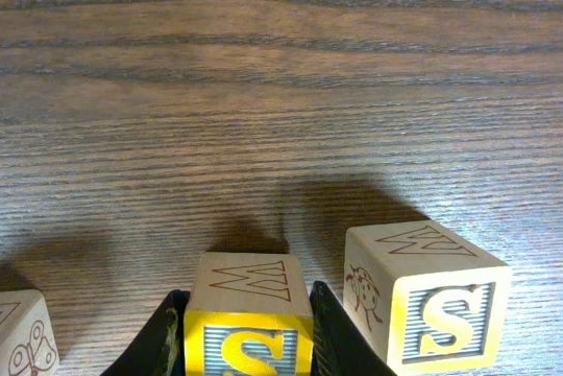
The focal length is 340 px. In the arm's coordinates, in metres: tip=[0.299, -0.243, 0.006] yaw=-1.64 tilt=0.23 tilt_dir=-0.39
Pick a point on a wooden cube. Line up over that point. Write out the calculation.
Wooden cube: pixel (247, 314)
Spot straight below the gripper: (237, 308)
Gap right in the image ≈ 0.001 m
Gap up in the image ≈ 0.009 m
Image right, in the arm's axes = (cos(yaw), sin(yaw)) = (cos(-1.64), sin(-1.64)) = (-0.069, -0.998)
Image up, in the arm's axes = (-sin(yaw), cos(yaw)) = (0.998, -0.069)
Move = gap right * image right + gap up * image up = 0.001 * (-0.069, -0.998) + 0.009 * (0.998, -0.069) = (0.009, -0.002) m
Target = tip + move = (0.299, -0.243) + (0.009, -0.002) = (0.308, -0.245) m
Distance to move = sqrt(0.009^2 + (-0.002)^2) = 0.009 m
Already lined up (within 0.02 m)? 0.009 < 0.02, so yes
